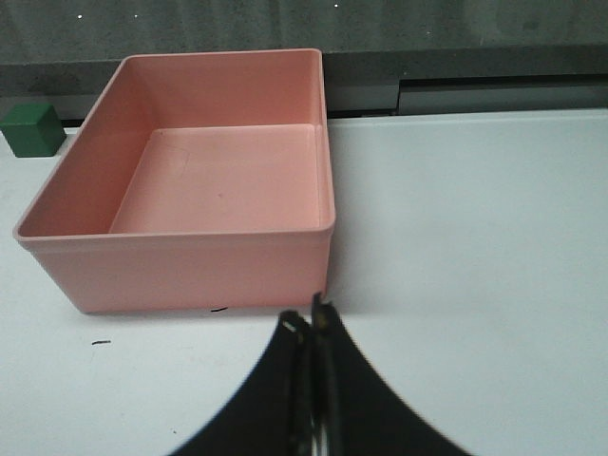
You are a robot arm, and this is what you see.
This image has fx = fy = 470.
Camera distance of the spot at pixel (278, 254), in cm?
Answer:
35.6 centimetres.
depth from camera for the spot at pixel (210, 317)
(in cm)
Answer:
Roughly 40.6 centimetres.
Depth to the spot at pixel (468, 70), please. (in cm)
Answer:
Looks like 59.6 centimetres.
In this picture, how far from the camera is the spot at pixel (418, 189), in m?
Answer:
0.525 metres, roughly.
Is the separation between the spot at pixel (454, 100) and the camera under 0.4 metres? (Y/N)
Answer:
N
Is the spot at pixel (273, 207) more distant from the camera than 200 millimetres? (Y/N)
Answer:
Y
